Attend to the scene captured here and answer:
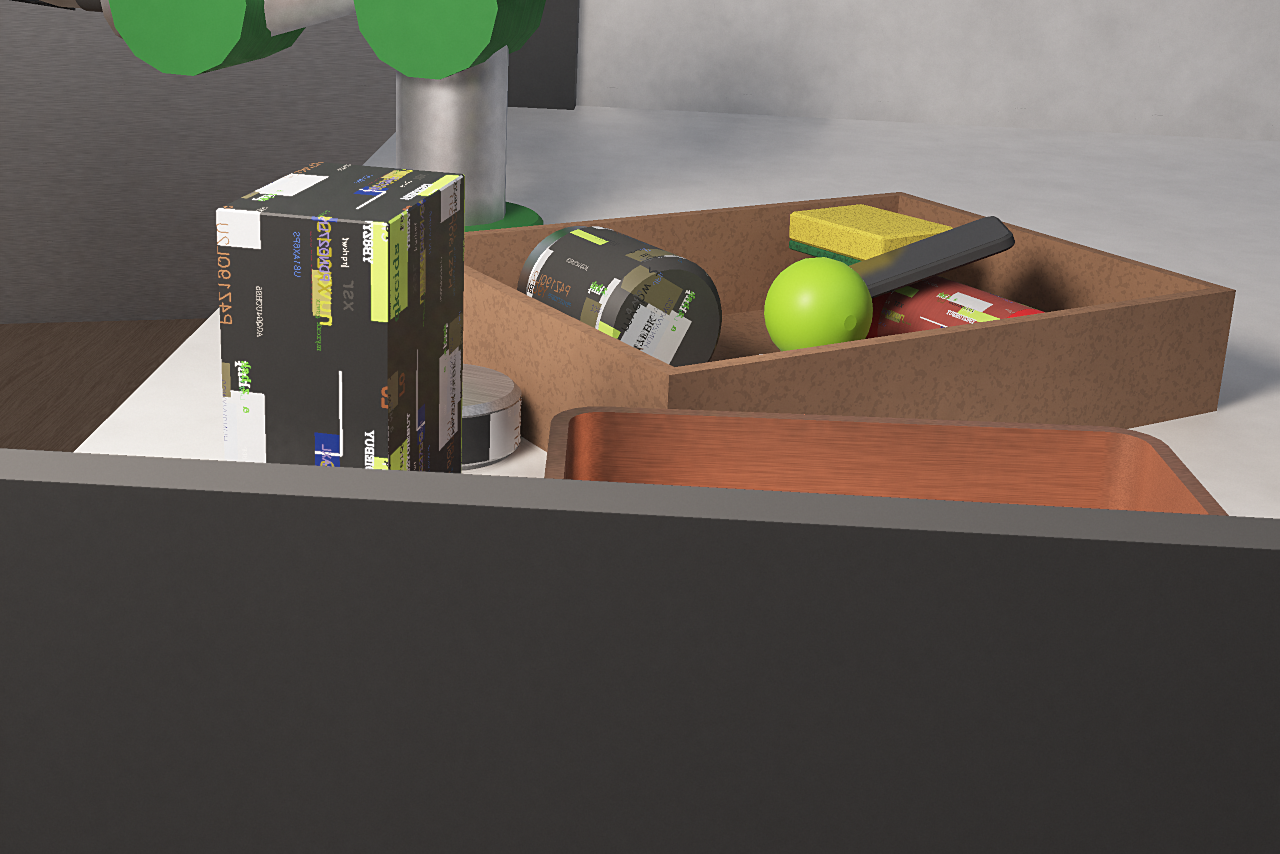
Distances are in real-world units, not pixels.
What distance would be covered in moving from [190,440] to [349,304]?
32.8cm

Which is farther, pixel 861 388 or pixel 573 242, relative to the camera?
pixel 573 242

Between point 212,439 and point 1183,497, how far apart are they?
495 millimetres

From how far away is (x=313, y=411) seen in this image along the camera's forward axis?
651 mm

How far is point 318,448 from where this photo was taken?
25.79 inches

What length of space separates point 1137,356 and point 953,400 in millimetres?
139

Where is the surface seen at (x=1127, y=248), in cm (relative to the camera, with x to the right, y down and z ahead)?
(40.7, -14.9, 147.2)

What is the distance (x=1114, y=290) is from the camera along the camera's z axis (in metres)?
1.101

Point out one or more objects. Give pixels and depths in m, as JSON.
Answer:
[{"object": "sponge", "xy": [855, 232], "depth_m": 1.124}]

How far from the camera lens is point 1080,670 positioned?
41.6 cm

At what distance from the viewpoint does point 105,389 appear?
3846 mm

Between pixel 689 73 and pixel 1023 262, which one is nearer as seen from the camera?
pixel 1023 262

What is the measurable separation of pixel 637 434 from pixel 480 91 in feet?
1.755

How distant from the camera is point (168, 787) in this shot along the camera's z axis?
435 mm

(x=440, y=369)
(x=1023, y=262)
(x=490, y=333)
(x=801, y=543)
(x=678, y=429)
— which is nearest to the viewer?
(x=801, y=543)

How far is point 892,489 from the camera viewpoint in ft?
2.633

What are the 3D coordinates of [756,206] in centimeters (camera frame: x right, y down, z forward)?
(7.9, -15.0, 119.9)

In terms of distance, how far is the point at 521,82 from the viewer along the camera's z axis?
6.640 ft
